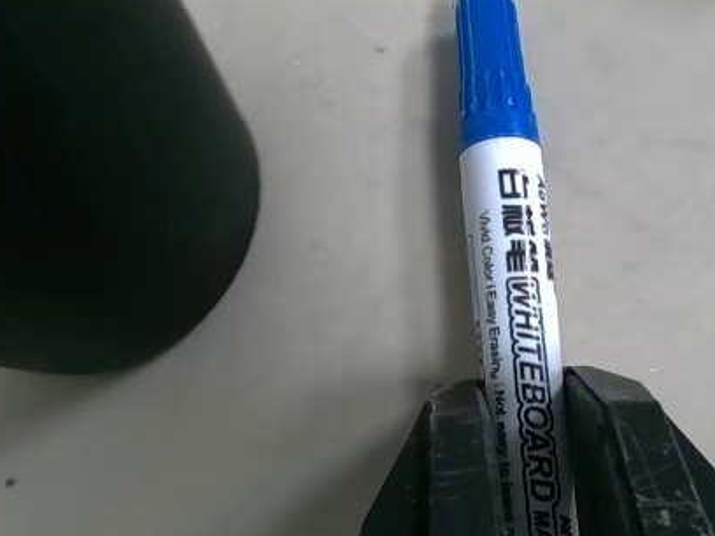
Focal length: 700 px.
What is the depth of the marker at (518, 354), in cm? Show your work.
Physical size ≈ 1.2 cm
Opposite edges: (480, 359), (560, 350)
Size in the image = √((560 - 480)² + (359 - 350)²) = 81 px
Distance from the camera = focal length × physical size / size in the image = 700 × 1.2 / 81 = 10.4 cm
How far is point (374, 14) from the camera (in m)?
0.136
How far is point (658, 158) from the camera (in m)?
0.125
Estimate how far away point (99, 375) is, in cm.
11.4
